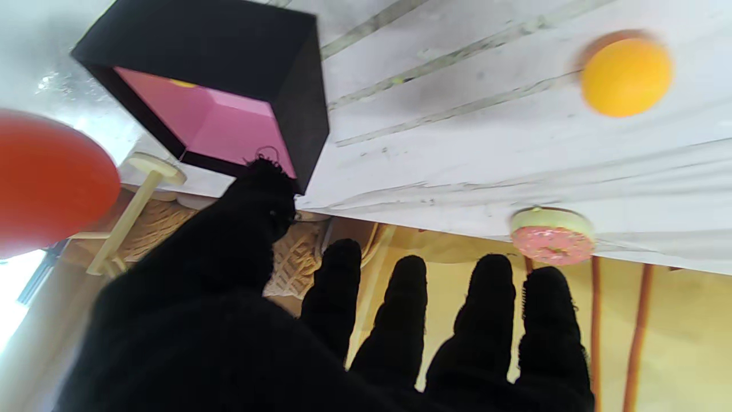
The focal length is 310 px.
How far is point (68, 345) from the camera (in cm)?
74.9
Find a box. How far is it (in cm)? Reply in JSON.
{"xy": [204, 63], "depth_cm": 18.0}
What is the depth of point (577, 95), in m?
0.205
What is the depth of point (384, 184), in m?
0.393
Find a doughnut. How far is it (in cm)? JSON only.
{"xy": [552, 238], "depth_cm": 33.7}
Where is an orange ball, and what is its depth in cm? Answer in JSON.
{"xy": [629, 70], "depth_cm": 15.4}
